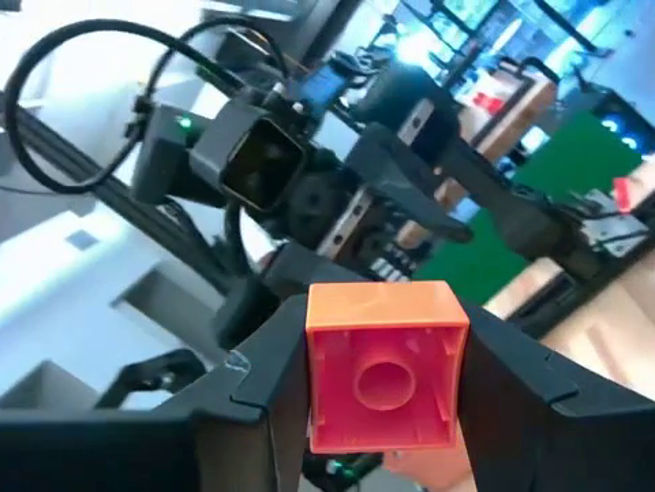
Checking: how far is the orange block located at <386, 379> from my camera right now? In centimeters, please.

8.9

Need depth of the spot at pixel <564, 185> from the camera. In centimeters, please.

148.0

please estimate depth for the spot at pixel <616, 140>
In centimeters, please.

143.8

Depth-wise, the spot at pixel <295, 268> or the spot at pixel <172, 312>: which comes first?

spot at pixel <295, 268>

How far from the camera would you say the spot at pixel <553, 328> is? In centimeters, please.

61.9

